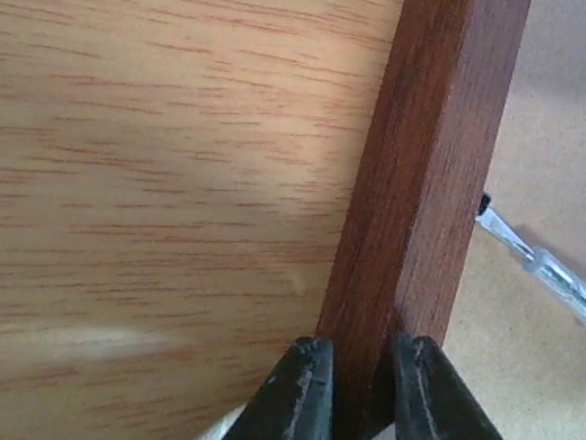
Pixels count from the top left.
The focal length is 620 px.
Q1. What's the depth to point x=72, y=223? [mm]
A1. 79 mm.

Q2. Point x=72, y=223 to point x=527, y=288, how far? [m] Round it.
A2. 0.09 m.

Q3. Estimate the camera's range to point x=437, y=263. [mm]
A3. 97 mm.

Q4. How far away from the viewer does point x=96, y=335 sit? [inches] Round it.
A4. 3 in.

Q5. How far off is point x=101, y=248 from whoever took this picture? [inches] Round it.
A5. 3 in.

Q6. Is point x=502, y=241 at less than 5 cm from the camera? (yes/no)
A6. No.

